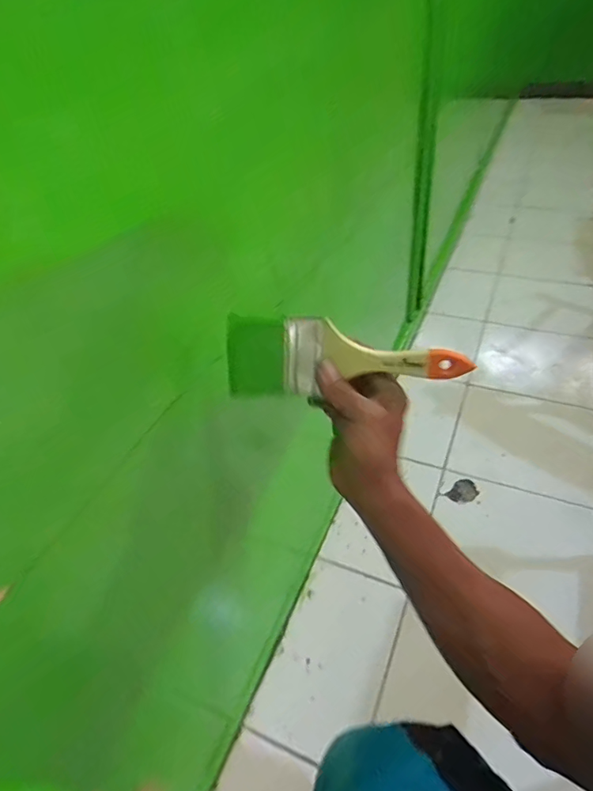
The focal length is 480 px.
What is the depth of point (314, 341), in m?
0.407
